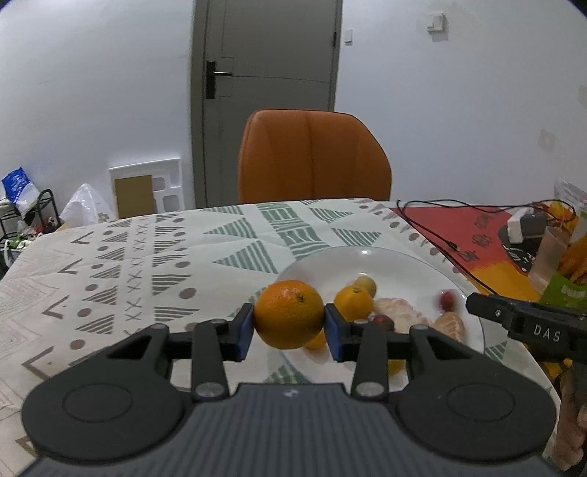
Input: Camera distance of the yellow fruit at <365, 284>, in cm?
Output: 27.0 cm
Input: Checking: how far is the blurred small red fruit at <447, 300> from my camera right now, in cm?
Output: 25.0 cm
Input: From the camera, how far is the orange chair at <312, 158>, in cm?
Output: 76.5 cm
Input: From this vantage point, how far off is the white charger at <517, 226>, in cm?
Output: 43.4 cm
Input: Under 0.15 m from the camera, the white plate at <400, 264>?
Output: no
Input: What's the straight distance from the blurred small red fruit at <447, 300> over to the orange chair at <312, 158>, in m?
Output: 0.609 m
